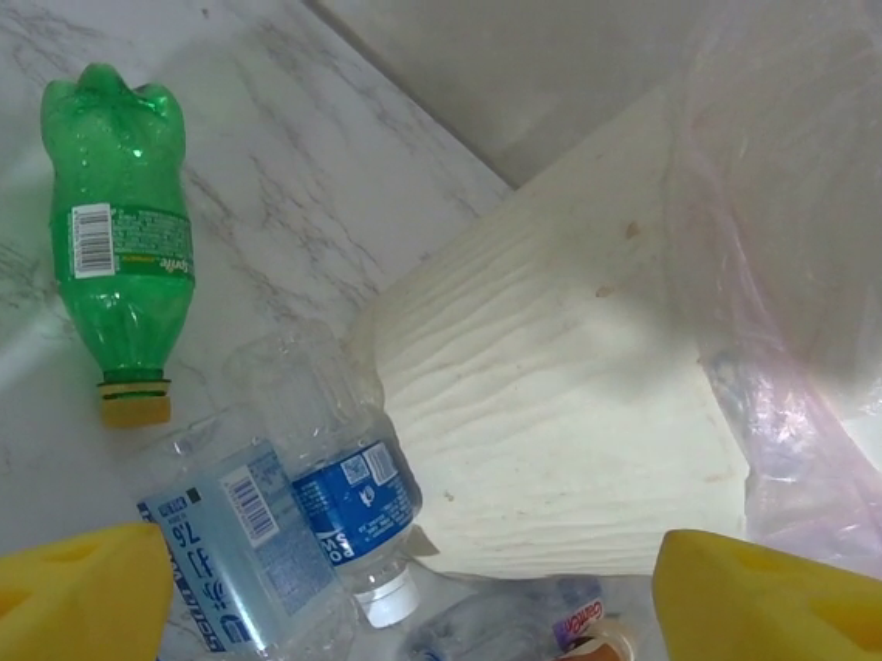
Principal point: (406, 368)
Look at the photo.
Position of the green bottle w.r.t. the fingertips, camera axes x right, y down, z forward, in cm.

(-13.1, -13.2, 17.3)

